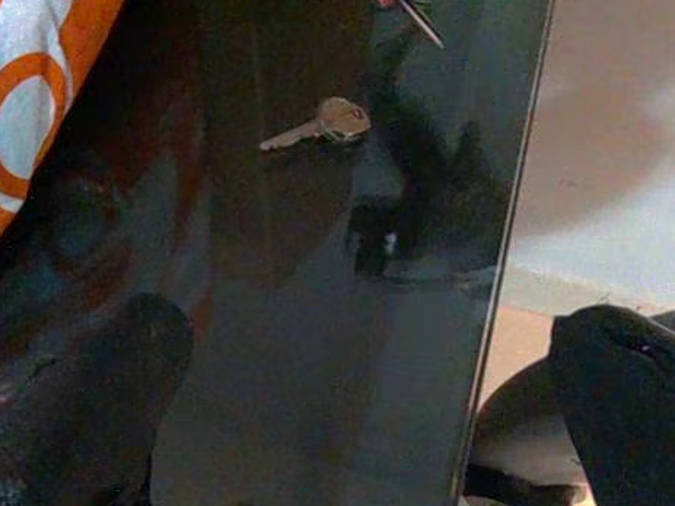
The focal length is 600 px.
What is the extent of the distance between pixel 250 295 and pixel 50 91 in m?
0.124

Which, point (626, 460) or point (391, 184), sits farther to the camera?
point (391, 184)

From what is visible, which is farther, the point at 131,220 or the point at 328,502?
the point at 131,220

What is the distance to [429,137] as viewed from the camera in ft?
1.019

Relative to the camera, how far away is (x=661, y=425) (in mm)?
76

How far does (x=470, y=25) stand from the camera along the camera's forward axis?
354 millimetres

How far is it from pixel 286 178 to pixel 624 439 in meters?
0.226

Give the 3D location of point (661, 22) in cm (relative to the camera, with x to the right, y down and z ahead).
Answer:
(29.5, -21.0, 56.0)

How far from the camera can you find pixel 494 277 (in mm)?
274

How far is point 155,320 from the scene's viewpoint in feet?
0.293

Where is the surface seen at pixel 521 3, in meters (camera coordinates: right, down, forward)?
(0.111, -0.150, 0.368)

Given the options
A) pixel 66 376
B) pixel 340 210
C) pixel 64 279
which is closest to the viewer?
pixel 66 376

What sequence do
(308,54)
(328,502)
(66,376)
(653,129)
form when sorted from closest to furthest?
(66,376)
(328,502)
(308,54)
(653,129)

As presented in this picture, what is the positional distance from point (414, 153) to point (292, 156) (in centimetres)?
6.2

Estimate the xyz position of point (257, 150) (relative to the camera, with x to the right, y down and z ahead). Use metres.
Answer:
(-0.040, -0.051, 0.296)

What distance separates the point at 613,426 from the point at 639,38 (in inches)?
23.48

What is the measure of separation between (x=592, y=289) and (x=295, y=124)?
774 millimetres

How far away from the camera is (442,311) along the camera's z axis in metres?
0.262

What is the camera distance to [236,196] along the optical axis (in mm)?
282

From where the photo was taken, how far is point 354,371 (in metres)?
0.244

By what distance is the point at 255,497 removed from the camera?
0.703 ft

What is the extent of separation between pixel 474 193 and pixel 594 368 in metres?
0.212

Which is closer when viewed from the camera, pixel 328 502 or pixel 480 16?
pixel 328 502
